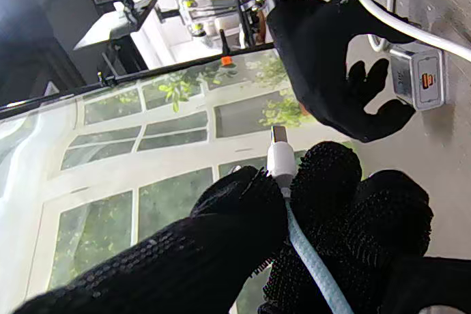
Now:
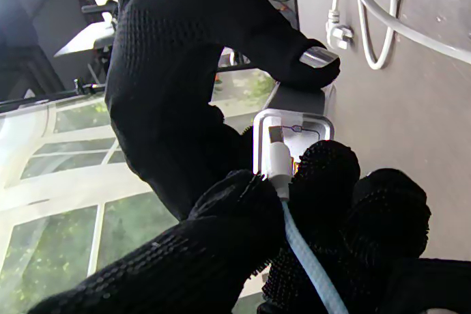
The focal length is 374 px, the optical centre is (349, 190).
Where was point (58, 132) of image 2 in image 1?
[88, 123]
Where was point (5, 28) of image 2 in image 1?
[21, 22]
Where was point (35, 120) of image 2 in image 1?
[65, 114]
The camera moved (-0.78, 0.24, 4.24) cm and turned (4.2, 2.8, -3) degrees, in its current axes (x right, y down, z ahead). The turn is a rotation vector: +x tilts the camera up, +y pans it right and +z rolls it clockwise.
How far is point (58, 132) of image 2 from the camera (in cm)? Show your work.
Match in image 1: (88, 123)
Lens distortion: small
Corrected for the turn = (88, 123) rotated by (-4.2, -2.8, 3) degrees = (67, 135)
Disparity in x = 67 - 58 = 9 px, too small to triangulate
Estimated depth ≈ 98.3 cm
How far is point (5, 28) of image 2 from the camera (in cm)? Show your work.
Match in image 1: (21, 22)
Lens distortion: too large to triangulate
Estimated depth ≈ 334.5 cm
